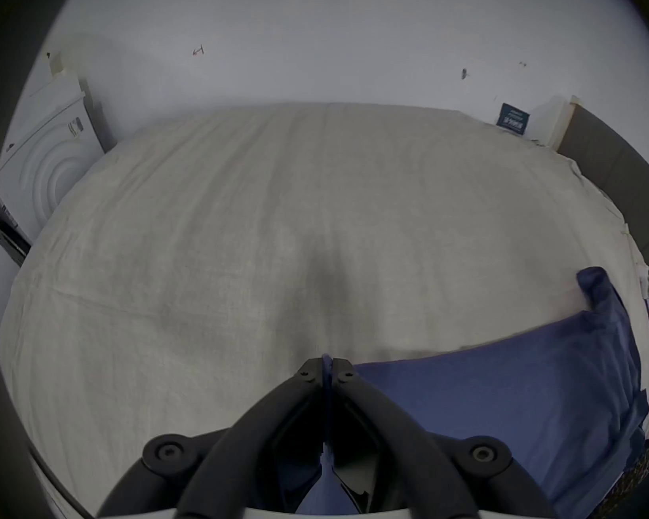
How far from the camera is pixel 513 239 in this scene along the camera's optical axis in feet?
0.809

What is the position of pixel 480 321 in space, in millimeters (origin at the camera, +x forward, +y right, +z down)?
(183, 155, 62)

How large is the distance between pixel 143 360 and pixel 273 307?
0.486ft

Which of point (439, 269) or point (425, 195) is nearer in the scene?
point (439, 269)

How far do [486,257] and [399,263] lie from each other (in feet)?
0.398

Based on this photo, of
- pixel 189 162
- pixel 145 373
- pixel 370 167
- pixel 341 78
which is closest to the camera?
pixel 145 373

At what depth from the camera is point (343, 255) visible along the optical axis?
230 mm

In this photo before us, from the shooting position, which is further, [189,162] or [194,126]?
[194,126]

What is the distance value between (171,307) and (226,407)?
0.115 metres

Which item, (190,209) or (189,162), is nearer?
(190,209)

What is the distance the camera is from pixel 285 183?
0.307 metres

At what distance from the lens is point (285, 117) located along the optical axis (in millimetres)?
512

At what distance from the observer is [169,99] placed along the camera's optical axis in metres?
0.627

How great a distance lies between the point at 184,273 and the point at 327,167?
253 mm

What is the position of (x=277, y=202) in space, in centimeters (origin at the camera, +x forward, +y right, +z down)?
(27.9, -6.1, -7.3)

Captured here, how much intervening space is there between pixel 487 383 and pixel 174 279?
33.1cm

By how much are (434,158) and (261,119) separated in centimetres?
44.1

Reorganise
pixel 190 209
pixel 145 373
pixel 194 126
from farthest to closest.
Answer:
pixel 194 126, pixel 190 209, pixel 145 373

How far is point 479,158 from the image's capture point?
0.393 meters

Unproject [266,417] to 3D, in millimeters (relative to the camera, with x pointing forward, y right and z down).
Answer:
(60, -19, 51)

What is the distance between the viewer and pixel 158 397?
0.462 ft

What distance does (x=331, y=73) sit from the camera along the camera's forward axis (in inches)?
23.93

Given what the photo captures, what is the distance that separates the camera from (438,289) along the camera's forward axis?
20.6cm
